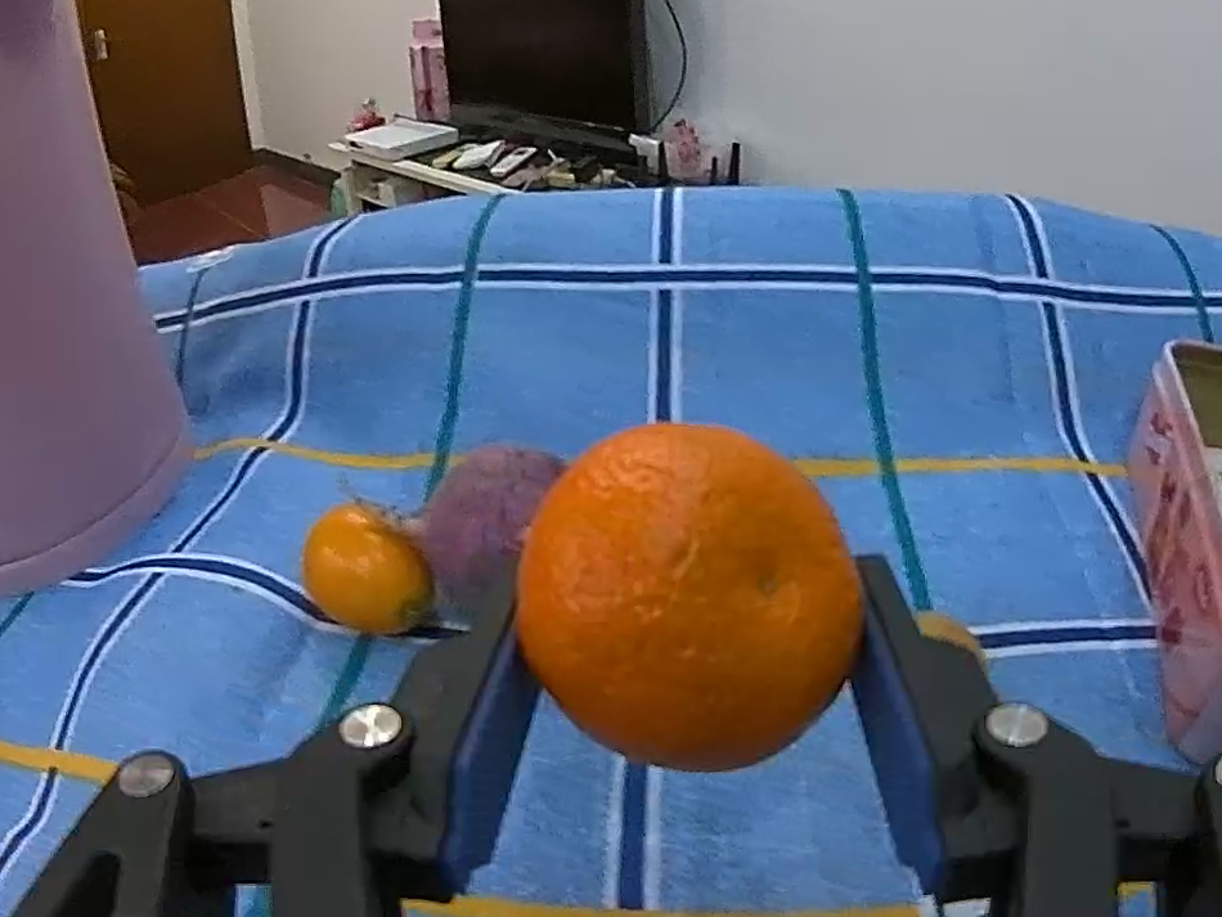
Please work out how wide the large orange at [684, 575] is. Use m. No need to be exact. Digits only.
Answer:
0.04
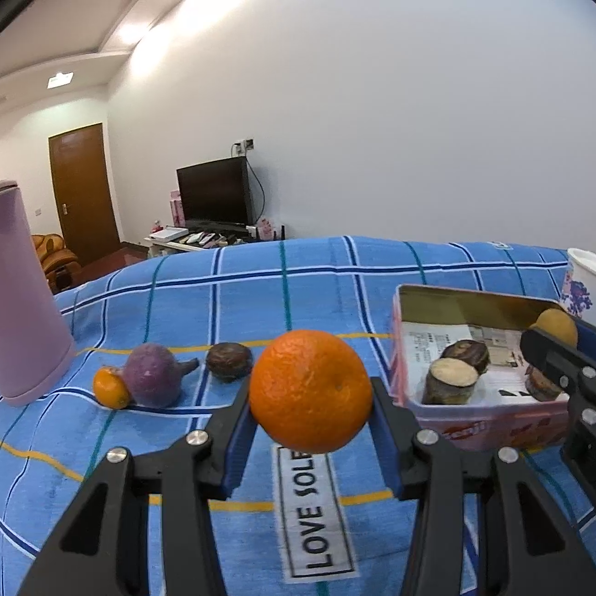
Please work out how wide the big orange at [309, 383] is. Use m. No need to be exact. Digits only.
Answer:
0.04
